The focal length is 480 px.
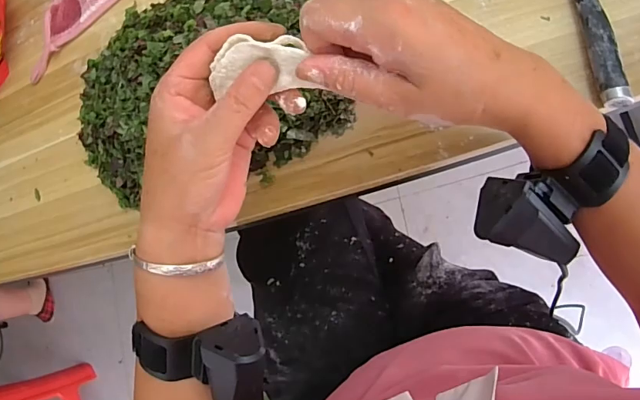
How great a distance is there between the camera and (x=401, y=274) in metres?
0.517

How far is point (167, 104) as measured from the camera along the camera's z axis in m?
0.258

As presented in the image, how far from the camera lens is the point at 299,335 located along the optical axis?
0.472 meters

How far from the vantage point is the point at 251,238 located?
1.729ft

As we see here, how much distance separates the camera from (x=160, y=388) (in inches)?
11.41

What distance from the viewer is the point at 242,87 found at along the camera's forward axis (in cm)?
24.4

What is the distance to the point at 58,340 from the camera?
1220 mm

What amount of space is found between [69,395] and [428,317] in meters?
0.970

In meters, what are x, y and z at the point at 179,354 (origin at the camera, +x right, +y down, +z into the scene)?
(-0.087, 0.100, 0.283)

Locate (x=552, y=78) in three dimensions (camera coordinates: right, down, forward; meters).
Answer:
(0.128, -0.062, 0.231)

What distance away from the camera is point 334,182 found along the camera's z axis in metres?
0.355

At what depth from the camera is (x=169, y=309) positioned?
0.283 m

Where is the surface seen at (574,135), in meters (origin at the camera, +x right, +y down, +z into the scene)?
(0.139, -0.032, 0.230)
